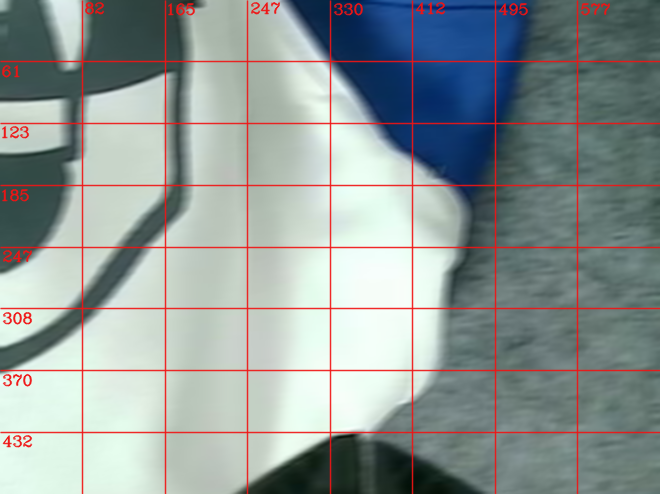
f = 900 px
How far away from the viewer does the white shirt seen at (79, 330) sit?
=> About 15.9 centimeters.
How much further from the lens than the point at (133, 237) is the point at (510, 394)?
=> About 8.1 centimeters.
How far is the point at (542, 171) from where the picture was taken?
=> About 24.1 centimeters.
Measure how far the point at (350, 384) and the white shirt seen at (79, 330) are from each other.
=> About 5.8 centimeters.
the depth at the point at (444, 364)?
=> About 24.9 centimeters.
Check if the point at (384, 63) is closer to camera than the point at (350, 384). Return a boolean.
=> False
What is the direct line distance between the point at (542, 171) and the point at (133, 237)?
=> About 12.0 centimeters.
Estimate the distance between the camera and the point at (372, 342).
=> About 19.1 centimeters.
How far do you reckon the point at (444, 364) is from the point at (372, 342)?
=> About 6.4 centimeters.
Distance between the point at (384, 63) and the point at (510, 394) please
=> About 9.6 centimeters.
